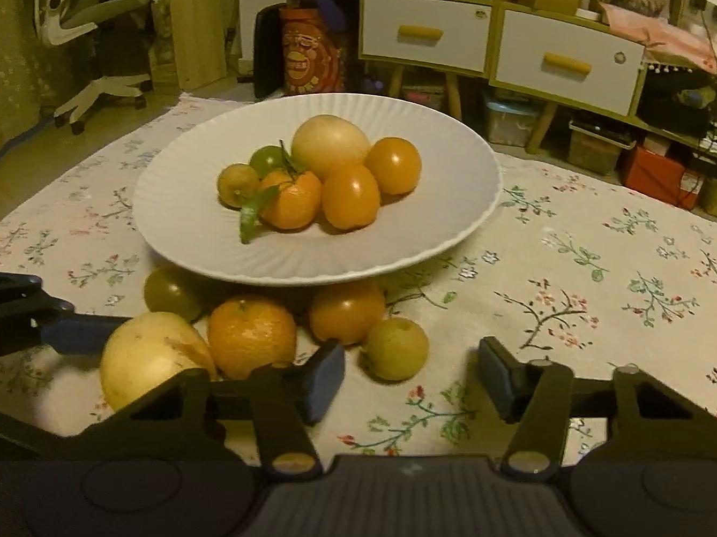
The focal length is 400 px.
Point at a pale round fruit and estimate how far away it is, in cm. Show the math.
Location: (397, 341)
Edges: (385, 380), (407, 319)
Size in the image = √((407 - 385)² + (380 - 319)²) = 65 px
Real size ≈ 2.6 cm
Distance from the camera = focal length · real size / size in the image = 400 · 2.6 / 65 = 16.0 cm
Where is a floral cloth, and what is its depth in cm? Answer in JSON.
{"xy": [588, 274], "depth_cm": 21.2}
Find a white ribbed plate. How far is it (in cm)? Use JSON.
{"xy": [179, 216], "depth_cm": 18.8}
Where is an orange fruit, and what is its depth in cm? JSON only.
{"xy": [251, 330], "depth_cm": 14.2}
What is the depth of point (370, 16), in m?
0.98
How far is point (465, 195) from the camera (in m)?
0.21
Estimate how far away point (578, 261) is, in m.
0.22
